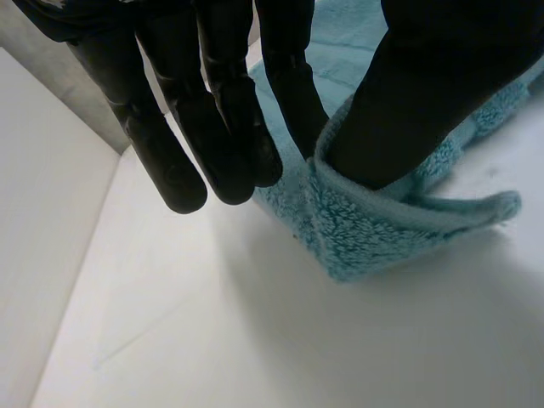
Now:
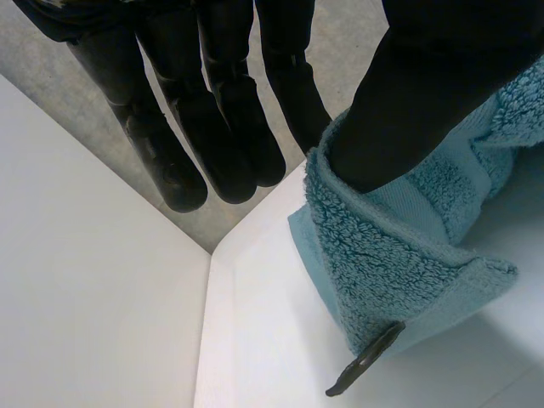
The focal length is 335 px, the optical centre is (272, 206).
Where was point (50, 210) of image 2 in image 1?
out of view
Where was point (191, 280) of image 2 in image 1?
[93, 173]
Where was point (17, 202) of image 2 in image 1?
out of view
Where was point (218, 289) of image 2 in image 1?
[121, 182]
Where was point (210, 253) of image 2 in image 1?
[119, 154]
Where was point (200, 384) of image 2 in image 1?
[88, 258]
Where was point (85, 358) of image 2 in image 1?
out of view
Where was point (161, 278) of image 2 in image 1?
[55, 164]
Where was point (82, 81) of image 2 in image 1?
out of view
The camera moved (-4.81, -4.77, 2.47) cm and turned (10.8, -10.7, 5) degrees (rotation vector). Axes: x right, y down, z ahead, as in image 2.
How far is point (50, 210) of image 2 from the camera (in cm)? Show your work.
Match in image 1: out of view, so can't triangulate
Depth ≈ 40.5 cm
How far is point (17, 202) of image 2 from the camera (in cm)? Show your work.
Match in image 1: out of view, so can't triangulate
Depth ≈ 37.4 cm
